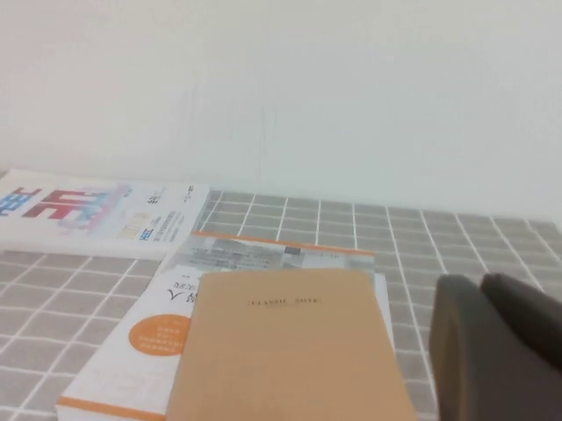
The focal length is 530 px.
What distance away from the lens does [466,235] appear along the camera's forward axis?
640mm

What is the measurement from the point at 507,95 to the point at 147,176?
46.0 centimetres

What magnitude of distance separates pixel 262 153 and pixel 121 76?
7.71 inches

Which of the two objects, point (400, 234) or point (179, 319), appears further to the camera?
point (400, 234)

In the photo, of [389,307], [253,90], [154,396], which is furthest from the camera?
[253,90]

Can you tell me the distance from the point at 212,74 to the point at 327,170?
0.186 m

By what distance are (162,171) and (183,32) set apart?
0.611 feet

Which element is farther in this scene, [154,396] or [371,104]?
[371,104]

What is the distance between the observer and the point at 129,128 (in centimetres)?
69.0

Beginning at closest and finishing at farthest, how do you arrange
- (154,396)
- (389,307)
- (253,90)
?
(154,396), (389,307), (253,90)

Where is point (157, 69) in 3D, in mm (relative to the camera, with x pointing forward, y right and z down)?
(642, -140, -177)

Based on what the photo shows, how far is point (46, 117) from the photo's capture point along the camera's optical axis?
0.697 meters

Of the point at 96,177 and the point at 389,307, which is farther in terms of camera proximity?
the point at 96,177

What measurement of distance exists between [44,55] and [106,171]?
0.161 metres

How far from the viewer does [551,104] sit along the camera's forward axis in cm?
61.4

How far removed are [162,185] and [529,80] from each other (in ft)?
1.506

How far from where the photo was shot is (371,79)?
61.8 centimetres

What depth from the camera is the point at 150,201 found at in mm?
653

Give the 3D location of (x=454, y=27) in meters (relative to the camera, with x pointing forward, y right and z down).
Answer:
(0.585, 0.197, -0.207)

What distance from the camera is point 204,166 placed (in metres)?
0.703

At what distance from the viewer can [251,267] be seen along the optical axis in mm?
471

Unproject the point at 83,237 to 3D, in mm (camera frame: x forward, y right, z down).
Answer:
(567, -202, 22)

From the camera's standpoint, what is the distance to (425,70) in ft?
1.995
